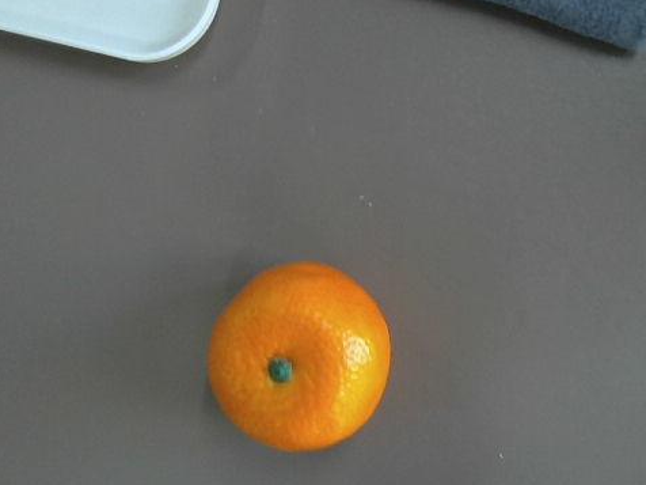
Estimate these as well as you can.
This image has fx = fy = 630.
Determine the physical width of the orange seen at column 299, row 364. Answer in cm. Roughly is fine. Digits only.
7
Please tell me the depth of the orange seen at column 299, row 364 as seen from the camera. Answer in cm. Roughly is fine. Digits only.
23
